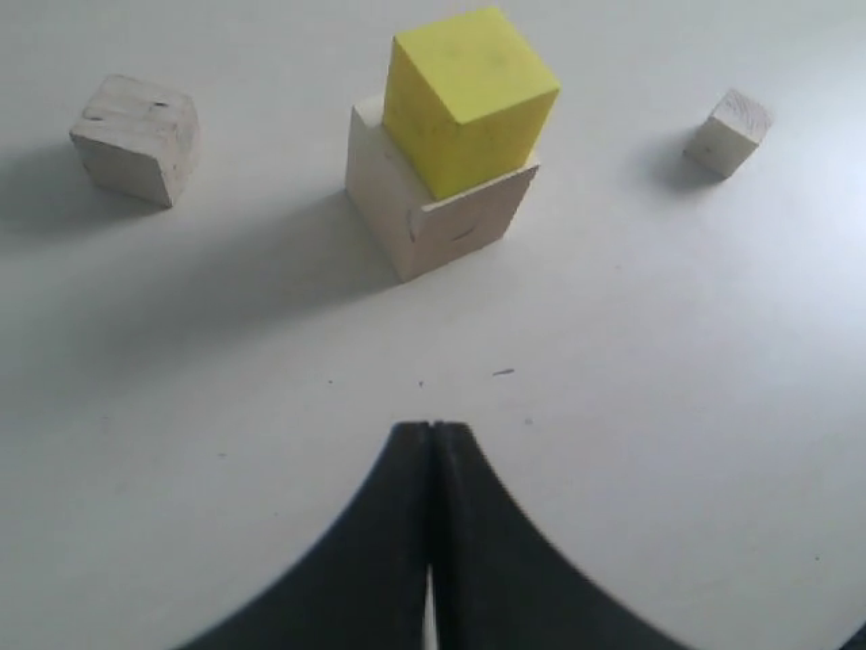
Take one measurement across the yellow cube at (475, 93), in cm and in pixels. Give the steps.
True size ≈ 8.8 cm
Edge pixels: (387, 130), (545, 65)
Apparent size = √((545 − 387)² + (130 − 65)²) = 171 px
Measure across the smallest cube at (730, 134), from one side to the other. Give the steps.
True size ≈ 3.8 cm
Edge pixels: (709, 118), (753, 152)
Apparent size = √((753 − 709)² + (152 − 118)²) = 56 px
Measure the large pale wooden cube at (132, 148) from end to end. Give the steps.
True size ≈ 6.7 cm
Edge pixels: (119, 192), (153, 85)
Apparent size = √((153 − 119)² + (192 − 85)²) = 112 px
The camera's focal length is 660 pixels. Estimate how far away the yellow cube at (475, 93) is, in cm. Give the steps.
Depth = focal length × true size ÷ apparent size = 660 × 8.8 ÷ 171 = 34.0 cm
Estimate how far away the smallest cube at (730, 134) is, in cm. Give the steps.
Depth = focal length × true size ÷ apparent size = 660 × 3.8 ÷ 56 = 44.8 cm
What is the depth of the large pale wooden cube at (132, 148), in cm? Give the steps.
Depth = focal length × true size ÷ apparent size = 660 × 6.7 ÷ 112 = 39.5 cm
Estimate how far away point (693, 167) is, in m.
0.503
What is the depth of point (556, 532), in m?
0.362
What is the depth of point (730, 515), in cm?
38.3
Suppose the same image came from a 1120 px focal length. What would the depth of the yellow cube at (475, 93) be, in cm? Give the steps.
Depth = focal length × true size ÷ apparent size = 1120 × 8.8 ÷ 171 = 57.6 cm
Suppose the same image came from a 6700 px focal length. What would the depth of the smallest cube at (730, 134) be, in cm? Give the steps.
Depth = focal length × true size ÷ apparent size = 6700 × 3.8 ÷ 56 = 454.6 cm
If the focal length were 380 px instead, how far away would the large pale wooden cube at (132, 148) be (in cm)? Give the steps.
Depth = focal length × true size ÷ apparent size = 380 × 6.7 ÷ 112 = 22.7 cm
